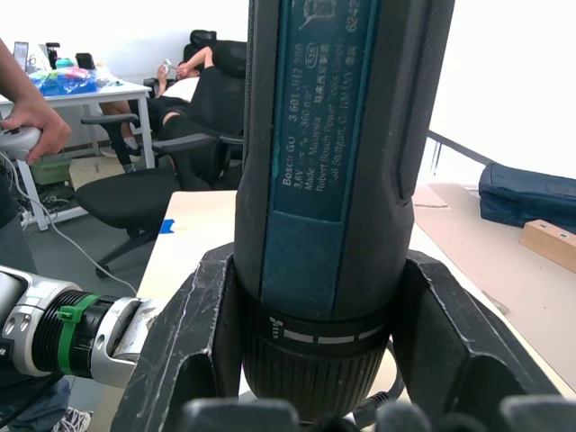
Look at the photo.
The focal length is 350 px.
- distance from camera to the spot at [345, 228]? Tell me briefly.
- Roughly 6.2 centimetres.
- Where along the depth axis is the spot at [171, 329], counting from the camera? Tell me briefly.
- The camera is 6.0 centimetres from the spot at [171, 329].
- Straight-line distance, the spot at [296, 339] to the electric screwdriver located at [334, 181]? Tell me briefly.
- The distance is about 3.4 centimetres.
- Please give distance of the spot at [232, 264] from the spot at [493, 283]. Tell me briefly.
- I'd say 44.2 centimetres.
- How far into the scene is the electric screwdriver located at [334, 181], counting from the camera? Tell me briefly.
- Maybe 6.0 centimetres.
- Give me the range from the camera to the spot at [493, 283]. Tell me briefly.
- Depth: 42.9 centimetres.
